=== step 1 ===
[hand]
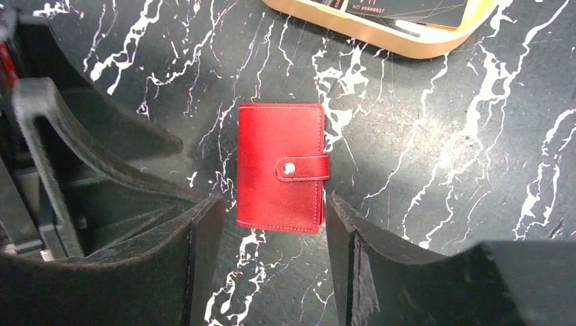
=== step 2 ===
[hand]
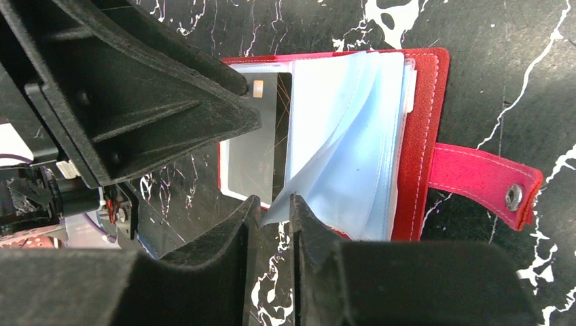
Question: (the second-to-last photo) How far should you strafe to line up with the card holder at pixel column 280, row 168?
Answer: 0.002m to the right

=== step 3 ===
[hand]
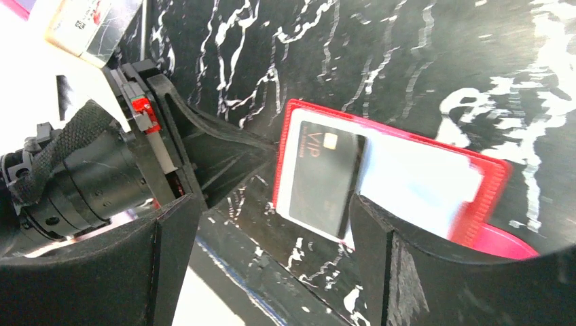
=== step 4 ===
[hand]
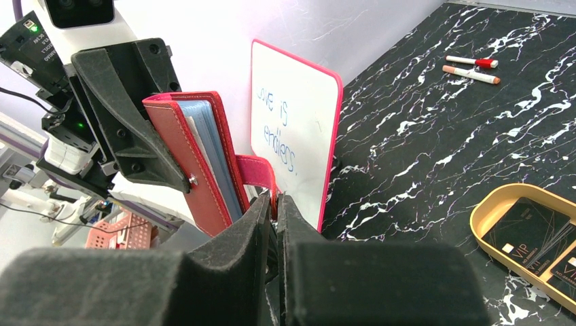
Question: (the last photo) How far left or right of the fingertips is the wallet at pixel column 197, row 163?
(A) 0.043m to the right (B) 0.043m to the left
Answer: (B)

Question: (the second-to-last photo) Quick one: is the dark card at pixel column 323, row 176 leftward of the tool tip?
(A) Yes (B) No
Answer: (B)

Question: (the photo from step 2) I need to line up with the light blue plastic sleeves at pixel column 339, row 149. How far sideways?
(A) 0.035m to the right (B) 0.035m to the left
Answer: (A)

